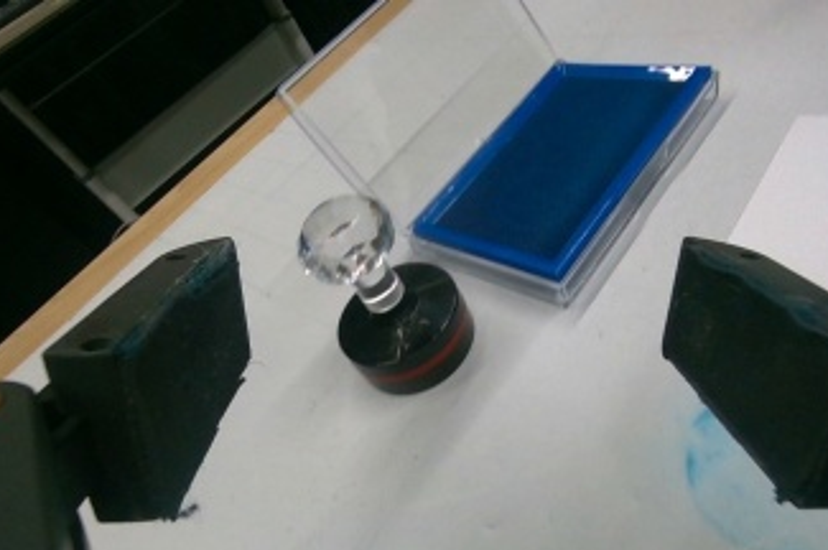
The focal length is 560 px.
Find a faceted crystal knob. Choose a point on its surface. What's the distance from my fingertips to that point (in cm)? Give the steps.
Where the fingertips would meet: pixel (453, 282), depth ≈ 10.8 cm
Faceted crystal knob: pixel (347, 232), depth ≈ 18.5 cm
Forward = object depth − fingertip depth = 18.5 − 10.8 = 7.7 cm
Right of the fingertips ≈ -3.2 cm
Down from the fingertips ≈ -2.0 cm
Distance = √(forward² + right² + down²) = √(7.7² + (-3.2)² + (-2.0)²) = 8.6 cm
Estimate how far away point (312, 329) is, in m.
0.269
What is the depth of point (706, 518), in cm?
15.4
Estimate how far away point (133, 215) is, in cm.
156.6
